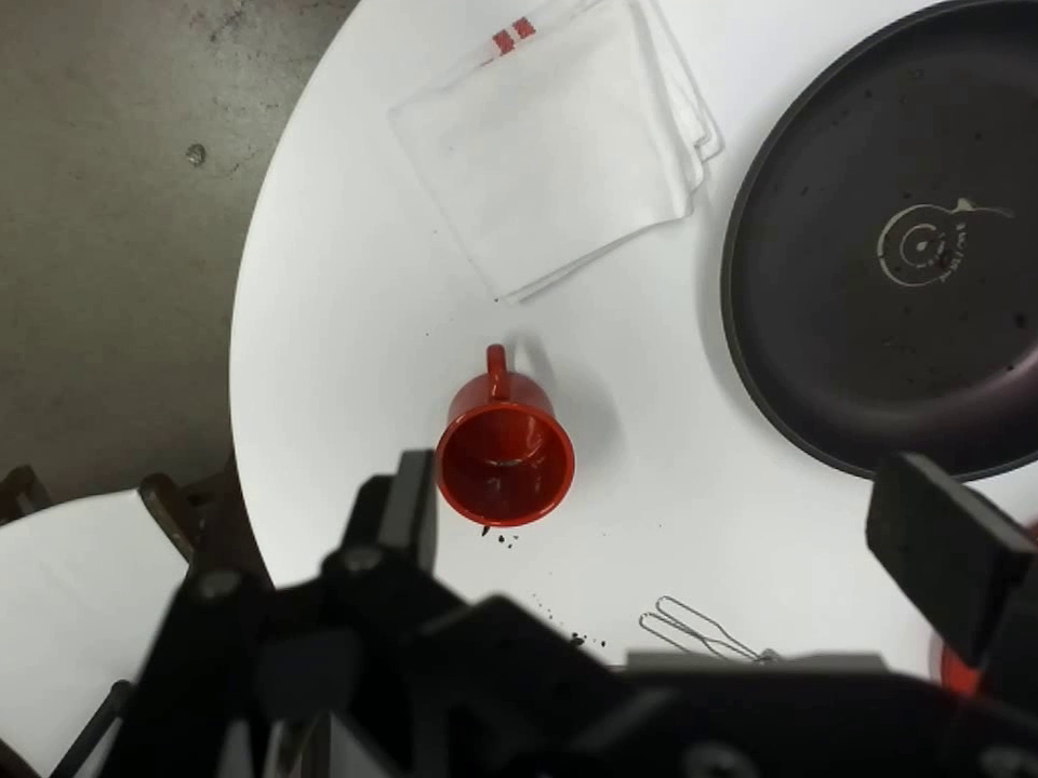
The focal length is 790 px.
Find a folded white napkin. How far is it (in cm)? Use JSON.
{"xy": [554, 163], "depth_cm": 51.0}
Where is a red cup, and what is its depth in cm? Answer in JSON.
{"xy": [506, 465], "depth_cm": 58.6}
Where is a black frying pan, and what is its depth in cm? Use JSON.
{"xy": [955, 239], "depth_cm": 54.6}
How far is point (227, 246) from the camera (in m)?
1.249
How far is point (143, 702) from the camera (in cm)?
8.7
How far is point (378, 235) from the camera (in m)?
0.543
